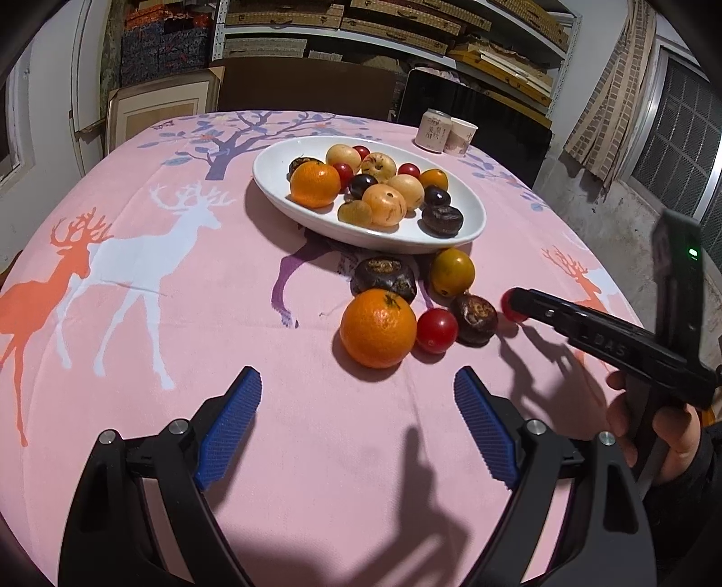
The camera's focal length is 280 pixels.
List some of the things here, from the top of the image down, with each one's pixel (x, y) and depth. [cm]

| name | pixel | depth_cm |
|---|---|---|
| silver can | [434, 130] | 48.3 |
| white paper cup | [461, 133] | 50.0 |
| white oval plate | [270, 167] | 27.0 |
| yellow-orange small fruit | [388, 207] | 23.6 |
| dark brown chestnut | [442, 221] | 25.3 |
| dark brown chestnut | [393, 275] | 19.4 |
| dark brown chestnut | [477, 319] | 18.7 |

